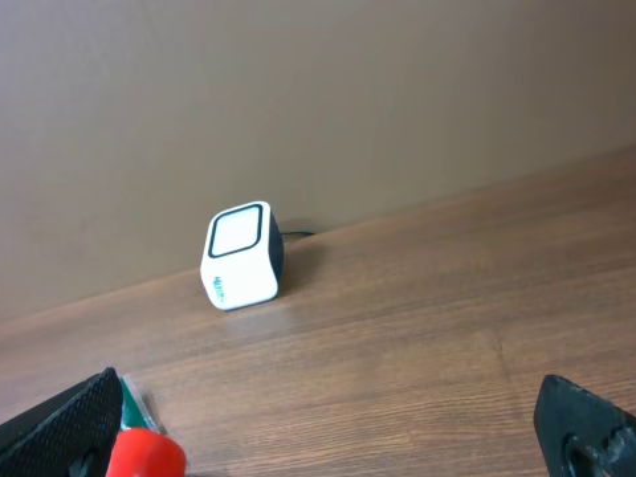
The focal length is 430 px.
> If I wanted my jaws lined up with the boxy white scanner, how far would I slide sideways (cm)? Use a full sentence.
The horizontal offset in the image from the tool tip to the boxy white scanner is 10cm to the left.
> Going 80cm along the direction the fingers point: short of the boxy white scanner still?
No.
